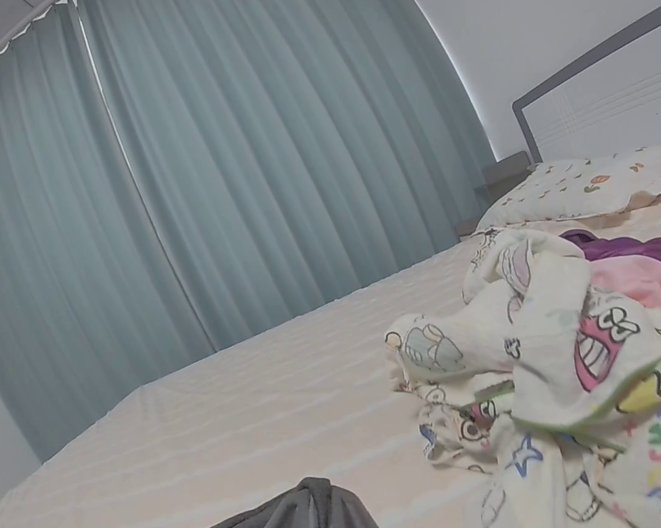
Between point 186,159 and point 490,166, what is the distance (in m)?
1.498

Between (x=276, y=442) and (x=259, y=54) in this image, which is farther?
(x=259, y=54)

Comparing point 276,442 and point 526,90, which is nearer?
point 276,442

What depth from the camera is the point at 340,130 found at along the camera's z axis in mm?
1517

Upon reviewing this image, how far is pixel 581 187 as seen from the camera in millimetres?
683

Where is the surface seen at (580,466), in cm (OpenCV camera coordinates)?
(12.4, 9.0, 11.1)

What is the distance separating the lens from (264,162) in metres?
1.499

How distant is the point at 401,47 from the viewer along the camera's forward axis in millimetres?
1518

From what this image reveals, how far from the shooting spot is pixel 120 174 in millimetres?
1446

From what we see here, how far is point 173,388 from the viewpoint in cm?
86.9

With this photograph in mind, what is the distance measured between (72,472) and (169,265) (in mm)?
1131

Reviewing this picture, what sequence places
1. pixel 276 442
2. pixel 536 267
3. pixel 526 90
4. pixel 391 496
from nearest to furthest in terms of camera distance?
pixel 536 267
pixel 391 496
pixel 276 442
pixel 526 90

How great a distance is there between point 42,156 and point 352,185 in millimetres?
1733

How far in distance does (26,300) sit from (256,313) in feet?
4.758

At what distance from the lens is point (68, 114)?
4.605 ft

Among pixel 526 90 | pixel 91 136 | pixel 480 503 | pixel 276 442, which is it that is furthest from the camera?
pixel 91 136

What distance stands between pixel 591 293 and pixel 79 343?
2.072 m

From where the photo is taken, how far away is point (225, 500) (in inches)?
9.59

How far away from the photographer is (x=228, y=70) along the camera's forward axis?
147.3 centimetres

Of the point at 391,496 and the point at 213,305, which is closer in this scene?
the point at 391,496

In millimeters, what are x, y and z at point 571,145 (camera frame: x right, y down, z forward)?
(880, -472, 1016)

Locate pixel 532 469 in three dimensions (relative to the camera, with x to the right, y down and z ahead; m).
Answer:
(0.099, 0.093, 0.117)

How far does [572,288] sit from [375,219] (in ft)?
4.665
